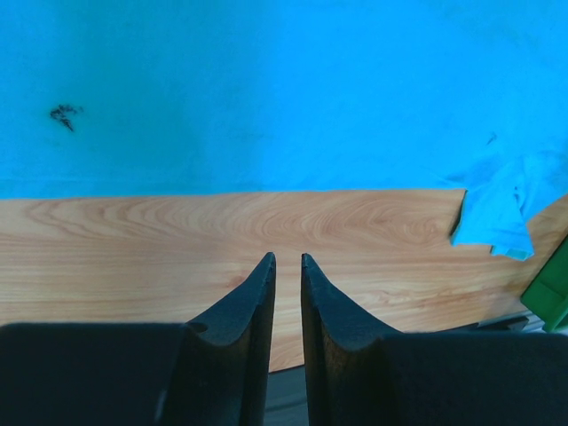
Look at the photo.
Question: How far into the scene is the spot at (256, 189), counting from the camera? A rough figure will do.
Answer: 22 centimeters

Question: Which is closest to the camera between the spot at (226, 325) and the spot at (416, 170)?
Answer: the spot at (226, 325)

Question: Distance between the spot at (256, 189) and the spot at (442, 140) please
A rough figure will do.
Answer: 16 centimeters

